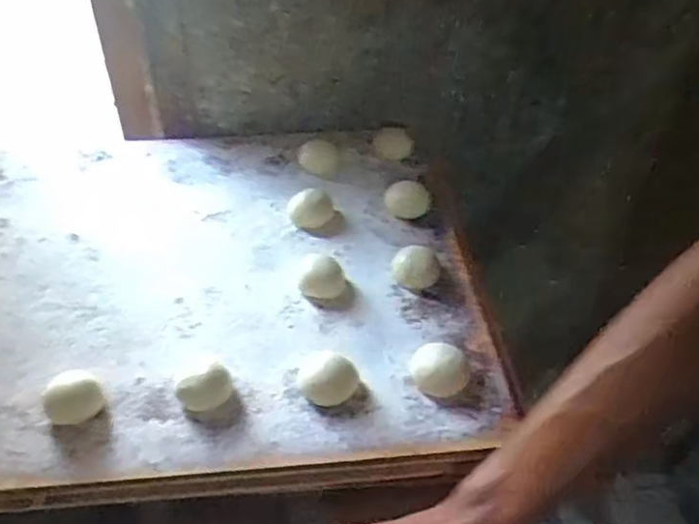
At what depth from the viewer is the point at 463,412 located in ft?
1.677

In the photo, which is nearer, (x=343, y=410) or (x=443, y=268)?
(x=343, y=410)

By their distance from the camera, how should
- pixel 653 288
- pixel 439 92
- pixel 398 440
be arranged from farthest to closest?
pixel 439 92
pixel 398 440
pixel 653 288

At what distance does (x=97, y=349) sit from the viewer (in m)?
0.545

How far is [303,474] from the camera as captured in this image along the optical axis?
48.4cm

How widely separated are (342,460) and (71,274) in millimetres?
314

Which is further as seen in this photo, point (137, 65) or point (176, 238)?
point (137, 65)

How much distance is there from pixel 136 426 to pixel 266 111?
16.89 inches

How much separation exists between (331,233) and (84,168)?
0.299 meters

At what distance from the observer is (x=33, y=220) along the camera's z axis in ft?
2.169

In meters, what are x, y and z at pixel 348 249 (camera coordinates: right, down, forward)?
(-0.001, -0.011, 0.632)

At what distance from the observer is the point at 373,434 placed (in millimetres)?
494

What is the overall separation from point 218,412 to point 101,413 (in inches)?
3.59

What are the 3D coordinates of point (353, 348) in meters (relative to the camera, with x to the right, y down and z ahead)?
(0.003, 0.073, 0.551)

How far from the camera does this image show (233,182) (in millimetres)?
705

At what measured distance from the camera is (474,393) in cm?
52.4

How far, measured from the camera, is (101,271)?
0.604 meters

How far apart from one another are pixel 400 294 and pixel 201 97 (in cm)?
35.0

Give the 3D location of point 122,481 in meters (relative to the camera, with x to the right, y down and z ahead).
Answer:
(-0.164, 0.159, 0.466)

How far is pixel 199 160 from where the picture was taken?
735mm

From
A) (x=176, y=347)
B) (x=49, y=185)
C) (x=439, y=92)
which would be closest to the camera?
(x=176, y=347)

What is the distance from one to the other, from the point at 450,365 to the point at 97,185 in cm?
43.0

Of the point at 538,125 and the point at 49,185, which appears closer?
the point at 49,185
